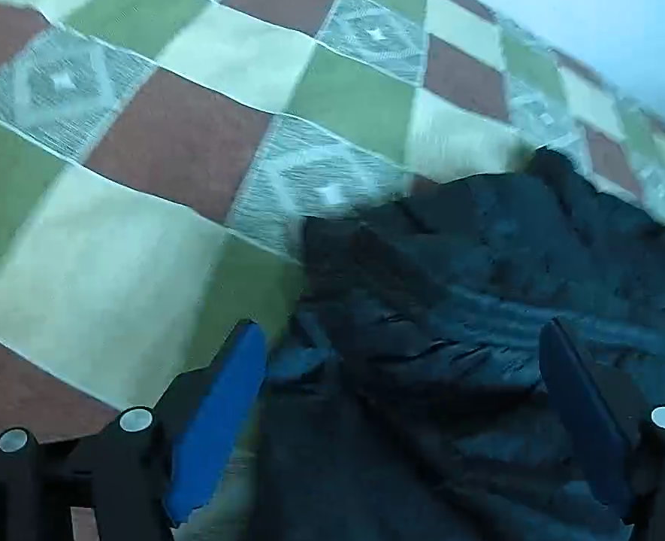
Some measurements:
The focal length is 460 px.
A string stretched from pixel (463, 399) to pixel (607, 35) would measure 62.8 cm.
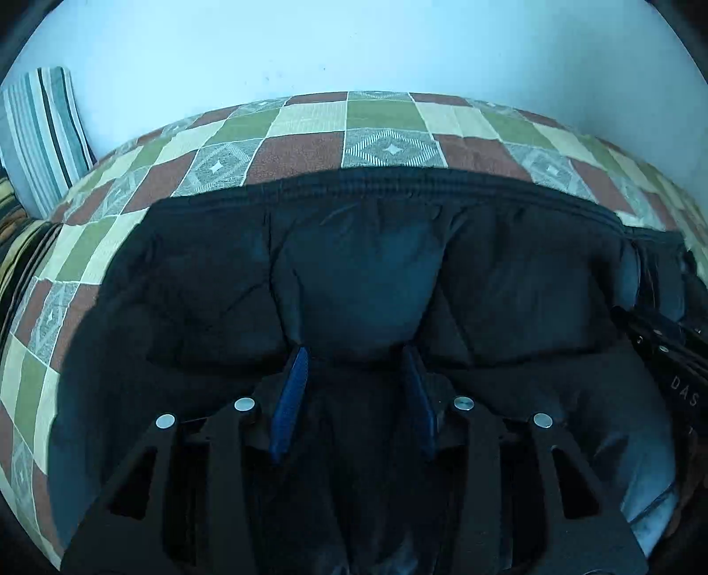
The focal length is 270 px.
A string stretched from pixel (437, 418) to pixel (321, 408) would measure 5.0 cm.
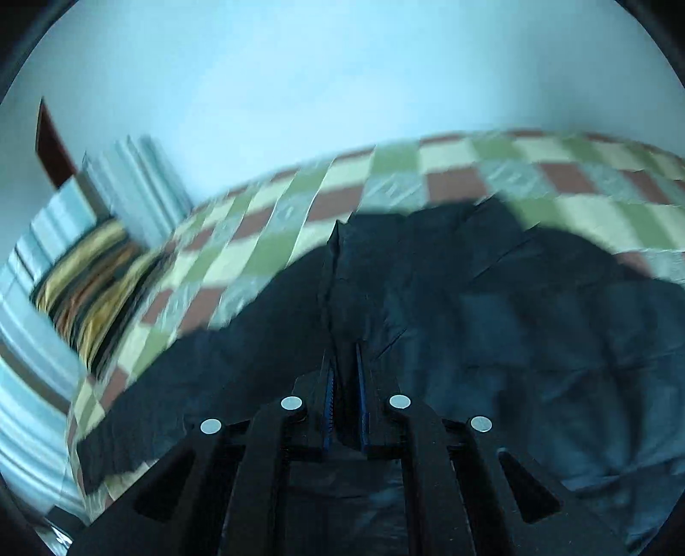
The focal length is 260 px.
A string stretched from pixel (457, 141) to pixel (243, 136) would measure 58.6 cm.
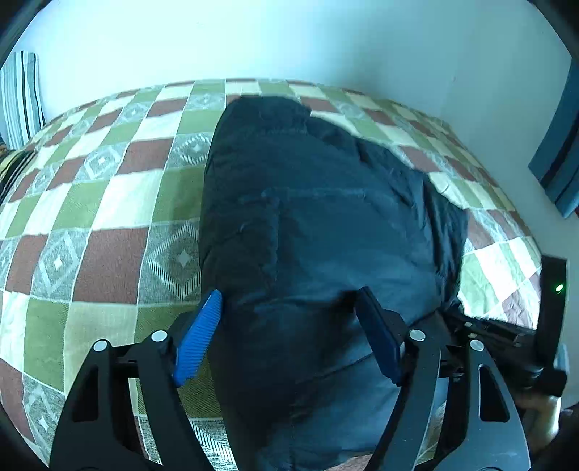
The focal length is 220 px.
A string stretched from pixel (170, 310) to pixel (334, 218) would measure 16.8 cm.
